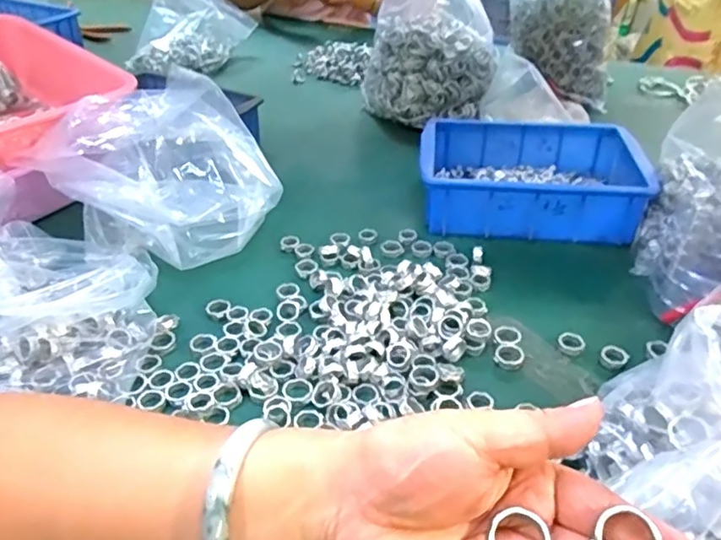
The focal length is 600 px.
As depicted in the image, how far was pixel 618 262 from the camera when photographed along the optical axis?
24.37 inches

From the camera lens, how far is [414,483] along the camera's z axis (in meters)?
0.216

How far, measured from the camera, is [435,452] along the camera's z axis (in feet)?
0.709

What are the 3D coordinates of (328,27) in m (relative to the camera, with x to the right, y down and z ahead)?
(-0.072, -0.552, 1.370)

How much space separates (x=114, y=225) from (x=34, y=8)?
81.1cm

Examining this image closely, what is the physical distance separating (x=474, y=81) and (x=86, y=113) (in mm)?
509

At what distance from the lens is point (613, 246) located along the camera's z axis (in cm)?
64.1

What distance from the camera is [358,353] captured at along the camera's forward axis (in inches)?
19.37

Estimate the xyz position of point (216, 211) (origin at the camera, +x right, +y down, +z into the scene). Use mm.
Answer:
(-138, -56, 575)

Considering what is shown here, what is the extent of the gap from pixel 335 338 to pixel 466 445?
29.8 cm

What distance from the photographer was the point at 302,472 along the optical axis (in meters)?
0.232

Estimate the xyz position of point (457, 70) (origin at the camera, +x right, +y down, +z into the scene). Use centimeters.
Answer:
(13.3, -27.5, 82.9)

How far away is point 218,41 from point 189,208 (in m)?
0.650

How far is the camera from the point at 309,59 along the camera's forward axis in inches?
43.97

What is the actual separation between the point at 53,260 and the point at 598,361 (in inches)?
19.66

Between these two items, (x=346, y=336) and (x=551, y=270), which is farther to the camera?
(x=551, y=270)

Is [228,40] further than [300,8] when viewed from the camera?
No

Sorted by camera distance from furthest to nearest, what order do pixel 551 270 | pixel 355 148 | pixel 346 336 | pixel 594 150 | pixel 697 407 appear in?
pixel 355 148 → pixel 594 150 → pixel 551 270 → pixel 346 336 → pixel 697 407

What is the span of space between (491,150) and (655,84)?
457 mm

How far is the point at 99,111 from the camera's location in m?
0.608

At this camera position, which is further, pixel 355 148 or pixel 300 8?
pixel 300 8

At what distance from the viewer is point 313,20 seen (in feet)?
4.459

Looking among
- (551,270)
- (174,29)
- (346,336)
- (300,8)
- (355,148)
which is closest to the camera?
(346,336)
